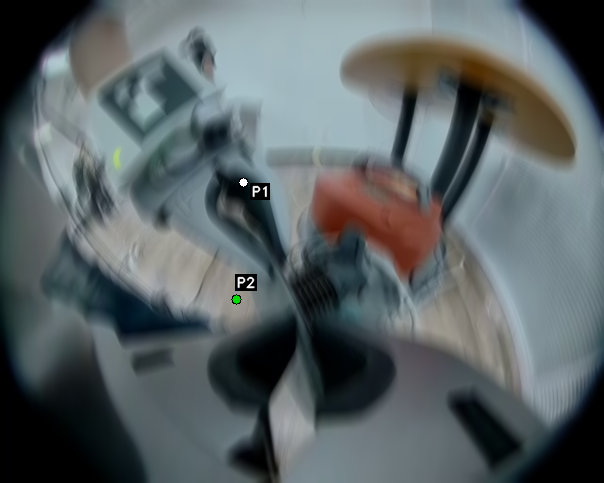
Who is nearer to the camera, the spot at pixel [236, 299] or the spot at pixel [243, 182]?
The closer one is the spot at pixel [243, 182].

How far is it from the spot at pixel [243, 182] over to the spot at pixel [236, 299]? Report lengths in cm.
Close to 53.8 cm.

